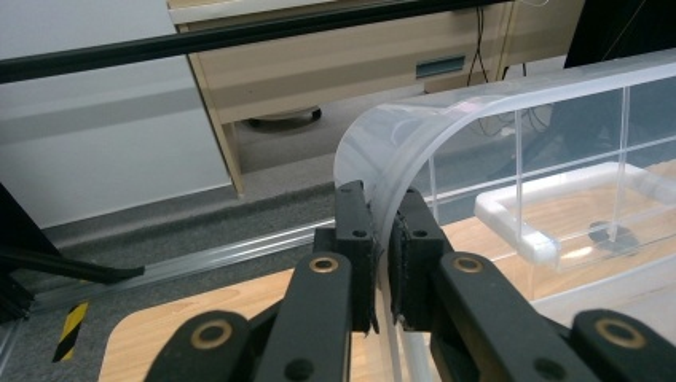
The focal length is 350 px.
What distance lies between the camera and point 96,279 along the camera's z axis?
1.095 meters

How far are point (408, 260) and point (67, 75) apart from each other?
4.173ft

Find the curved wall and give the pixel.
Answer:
[383,171]

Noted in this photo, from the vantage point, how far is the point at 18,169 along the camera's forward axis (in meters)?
1.116

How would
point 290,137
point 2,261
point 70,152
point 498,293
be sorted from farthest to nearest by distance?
1. point 290,137
2. point 70,152
3. point 2,261
4. point 498,293

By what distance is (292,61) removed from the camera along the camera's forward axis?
1.199 meters

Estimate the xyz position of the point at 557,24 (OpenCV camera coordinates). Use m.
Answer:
(0.919, -0.698, 1.441)

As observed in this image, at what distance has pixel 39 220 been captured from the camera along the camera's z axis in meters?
1.246

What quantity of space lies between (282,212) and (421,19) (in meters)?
0.885

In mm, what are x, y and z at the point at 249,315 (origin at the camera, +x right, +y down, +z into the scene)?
(-90, 127, 349)

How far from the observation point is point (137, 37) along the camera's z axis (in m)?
0.995

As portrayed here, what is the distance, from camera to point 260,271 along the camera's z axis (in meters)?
1.154

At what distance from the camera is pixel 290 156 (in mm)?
1632

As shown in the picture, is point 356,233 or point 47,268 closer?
point 356,233

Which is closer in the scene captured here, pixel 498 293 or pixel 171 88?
pixel 498 293

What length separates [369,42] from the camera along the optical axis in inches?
48.96

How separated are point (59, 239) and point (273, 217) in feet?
2.671

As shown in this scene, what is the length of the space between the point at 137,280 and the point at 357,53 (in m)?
1.091
